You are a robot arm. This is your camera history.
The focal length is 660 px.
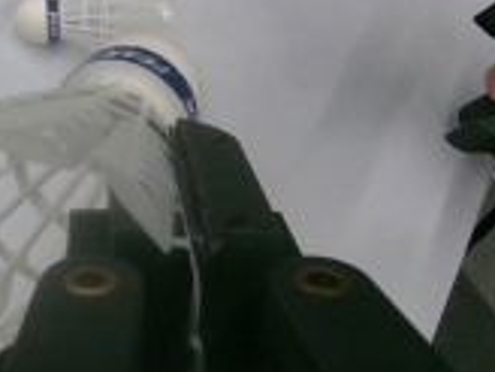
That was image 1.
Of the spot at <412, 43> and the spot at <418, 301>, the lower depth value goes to the spot at <418, 301>.
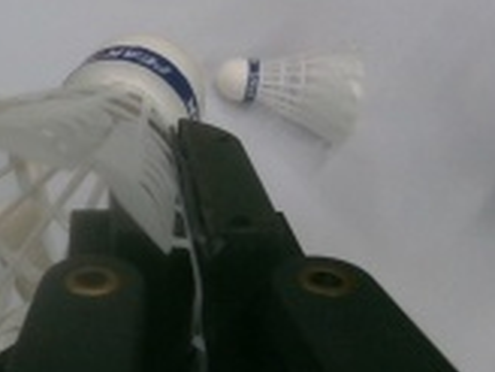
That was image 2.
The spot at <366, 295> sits 7 centimetres from the camera.
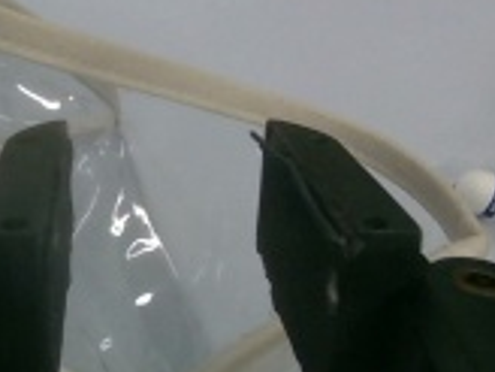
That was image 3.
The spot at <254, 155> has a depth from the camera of 37 centimetres.
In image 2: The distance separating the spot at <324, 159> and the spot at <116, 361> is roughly 37 centimetres.
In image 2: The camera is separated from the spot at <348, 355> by 6 centimetres.
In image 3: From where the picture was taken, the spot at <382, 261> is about 8 centimetres away.
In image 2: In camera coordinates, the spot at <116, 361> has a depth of 6 centimetres.
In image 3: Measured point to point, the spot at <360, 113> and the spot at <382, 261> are 35 centimetres apart.
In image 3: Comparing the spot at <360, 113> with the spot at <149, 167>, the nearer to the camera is the spot at <149, 167>.
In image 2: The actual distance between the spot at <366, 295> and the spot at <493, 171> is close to 43 centimetres.
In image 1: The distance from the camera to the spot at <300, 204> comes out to 39 centimetres.
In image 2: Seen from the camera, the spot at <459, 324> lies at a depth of 42 centimetres.
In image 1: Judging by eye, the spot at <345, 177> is 41 centimetres from the camera.
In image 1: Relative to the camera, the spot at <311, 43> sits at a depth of 43 centimetres.
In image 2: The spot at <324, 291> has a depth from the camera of 7 centimetres.
